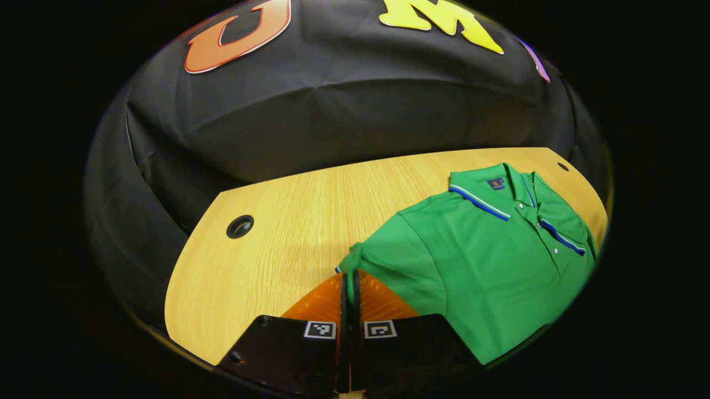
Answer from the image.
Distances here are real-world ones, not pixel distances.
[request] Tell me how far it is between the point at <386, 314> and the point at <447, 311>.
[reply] ~8.1 cm
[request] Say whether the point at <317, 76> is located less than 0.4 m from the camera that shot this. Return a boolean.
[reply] True
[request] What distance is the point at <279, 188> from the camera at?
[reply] ~31.6 cm
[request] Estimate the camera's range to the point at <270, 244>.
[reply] ~20.2 cm
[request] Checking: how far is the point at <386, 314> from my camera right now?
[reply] ~7.9 cm
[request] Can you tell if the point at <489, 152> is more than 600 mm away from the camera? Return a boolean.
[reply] False
